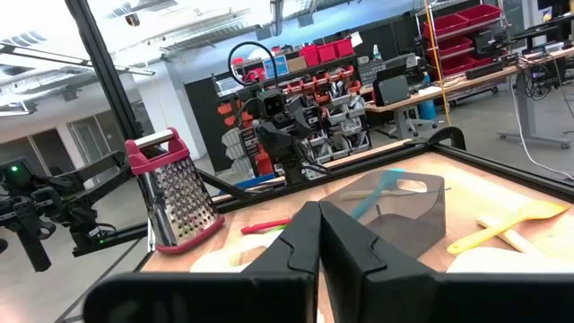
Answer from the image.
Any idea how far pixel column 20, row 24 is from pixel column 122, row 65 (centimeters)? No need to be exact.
148 centimeters

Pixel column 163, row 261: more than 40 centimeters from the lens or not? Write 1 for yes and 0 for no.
1

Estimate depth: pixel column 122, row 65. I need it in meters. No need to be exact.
5.03 meters

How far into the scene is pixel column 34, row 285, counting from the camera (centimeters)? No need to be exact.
296 centimeters

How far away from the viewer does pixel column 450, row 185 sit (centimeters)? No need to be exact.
56 centimeters

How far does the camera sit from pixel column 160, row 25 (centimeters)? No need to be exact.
474 centimeters

